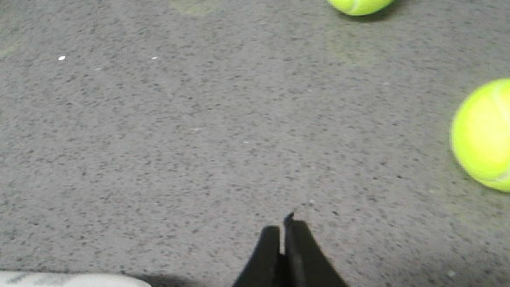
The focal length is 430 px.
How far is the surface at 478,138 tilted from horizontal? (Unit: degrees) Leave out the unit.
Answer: 58
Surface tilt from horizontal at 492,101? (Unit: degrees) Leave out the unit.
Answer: 30
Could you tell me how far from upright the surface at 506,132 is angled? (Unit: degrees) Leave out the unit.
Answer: 52
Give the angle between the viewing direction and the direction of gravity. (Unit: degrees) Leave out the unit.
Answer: 34
